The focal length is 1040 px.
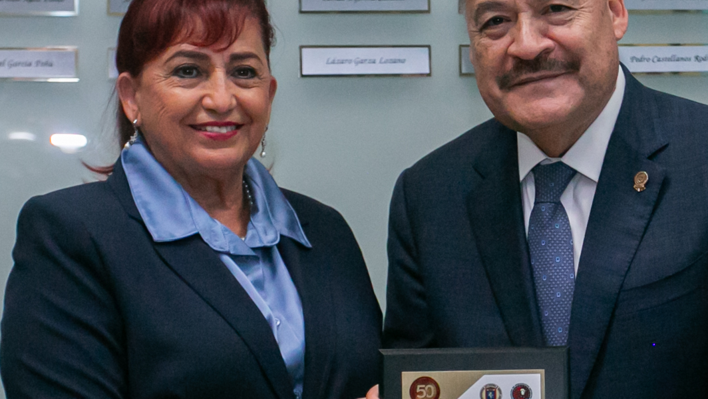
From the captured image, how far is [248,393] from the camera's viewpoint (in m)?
1.68

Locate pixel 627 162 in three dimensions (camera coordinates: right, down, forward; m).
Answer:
(0.47, -0.06, 1.77)

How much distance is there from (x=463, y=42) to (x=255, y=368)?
1.33 metres

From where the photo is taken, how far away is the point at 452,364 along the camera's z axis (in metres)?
1.55

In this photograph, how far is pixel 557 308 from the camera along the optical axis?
175 centimetres

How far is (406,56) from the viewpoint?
2.73m

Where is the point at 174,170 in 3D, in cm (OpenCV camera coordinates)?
(-32, -5, 190)

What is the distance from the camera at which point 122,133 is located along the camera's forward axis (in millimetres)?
2062

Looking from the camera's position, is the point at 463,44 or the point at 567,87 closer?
the point at 567,87

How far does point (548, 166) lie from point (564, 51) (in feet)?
0.72

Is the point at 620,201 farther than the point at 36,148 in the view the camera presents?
No

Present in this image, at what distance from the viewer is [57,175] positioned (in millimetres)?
2721

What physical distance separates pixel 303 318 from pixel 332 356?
0.09 metres

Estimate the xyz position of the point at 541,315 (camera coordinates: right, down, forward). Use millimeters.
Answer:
(321, 198, 1756)

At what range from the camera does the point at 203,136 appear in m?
1.84

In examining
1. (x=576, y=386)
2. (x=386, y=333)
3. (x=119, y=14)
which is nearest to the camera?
(x=576, y=386)

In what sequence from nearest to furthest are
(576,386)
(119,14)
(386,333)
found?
(576,386) → (386,333) → (119,14)

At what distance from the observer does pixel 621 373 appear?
5.53 feet

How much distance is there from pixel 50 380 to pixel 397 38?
1421 mm

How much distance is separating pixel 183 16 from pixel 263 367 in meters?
0.63

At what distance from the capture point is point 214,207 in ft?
6.30

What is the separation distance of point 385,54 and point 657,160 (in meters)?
1.10

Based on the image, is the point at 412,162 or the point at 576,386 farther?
the point at 412,162
